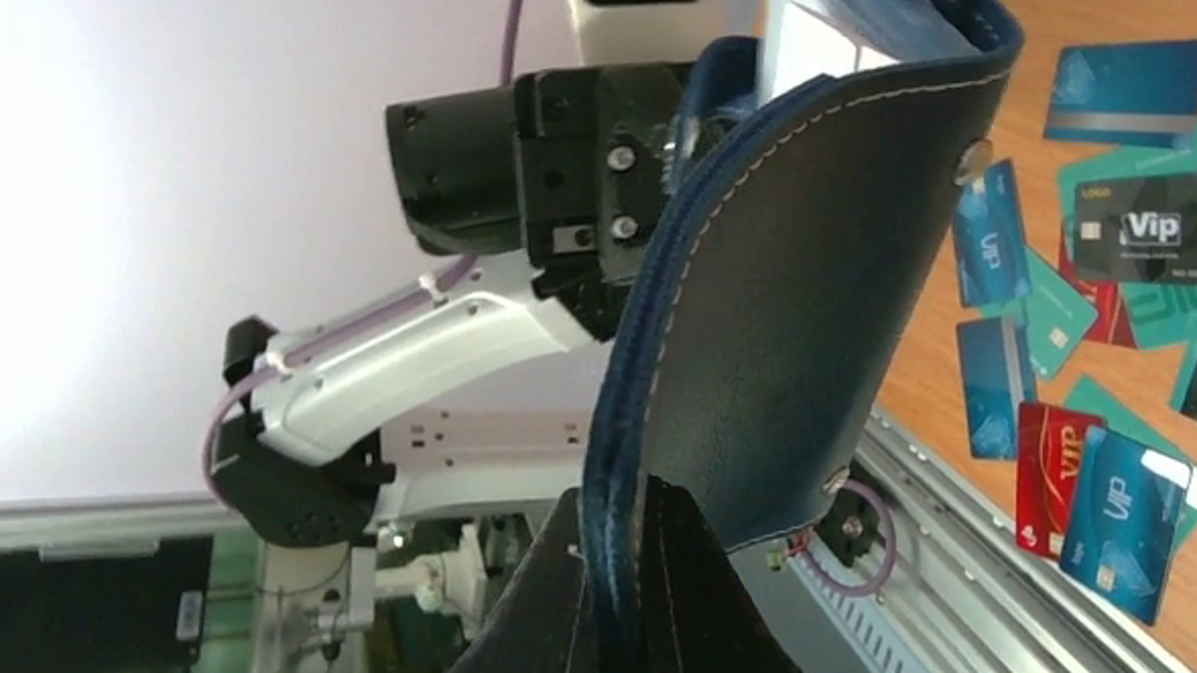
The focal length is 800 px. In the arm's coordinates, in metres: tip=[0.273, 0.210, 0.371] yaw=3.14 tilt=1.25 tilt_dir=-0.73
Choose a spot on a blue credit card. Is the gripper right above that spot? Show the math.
Blue credit card: at (1135, 94)
Where the gripper would land: right of the picture
Error right in the picture ≈ -0.151 m
Error up in the picture ≈ 0.183 m
Picture right, in the arm's axes = (cos(yaw), sin(yaw)) = (cos(3.14), sin(3.14)) = (-1.000, 0.002)
Picture up, in the arm's axes = (-sin(yaw), cos(yaw)) = (-0.002, -1.000)
Move = error right · picture right + error up · picture up = -0.151 · (-1.000, 0.002) + 0.183 · (-0.002, -1.000) = (0.151, -0.183) m
Target = tip + move = (0.273, 0.210) + (0.151, -0.183) = (0.424, 0.027) m
Distance to move = √(0.151² + (-0.183)²) = 0.237 m
Lined up (within 0.02 m)? 0.237 ≥ 0.02, so no
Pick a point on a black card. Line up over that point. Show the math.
Black card: at (1147, 228)
Where the gripper would land: right of the picture
Error right in the picture ≈ -0.157 m
Error up in the picture ≈ 0.113 m
Picture right, in the arm's axes = (cos(yaw), sin(yaw)) = (cos(3.14), sin(3.14)) = (-1.000, 0.002)
Picture up, in the arm's axes = (-sin(yaw), cos(yaw)) = (-0.002, -1.000)
Move = error right · picture right + error up · picture up = -0.157 · (-1.000, 0.002) + 0.113 · (-0.002, -1.000) = (0.157, -0.113) m
Target = tip + move = (0.273, 0.210) + (0.157, -0.113) = (0.430, 0.097) m
Distance to move = √(0.157² + (-0.113)²) = 0.193 m
Lined up before the move (within 0.02 m)? 0.193 ≥ 0.02, so no
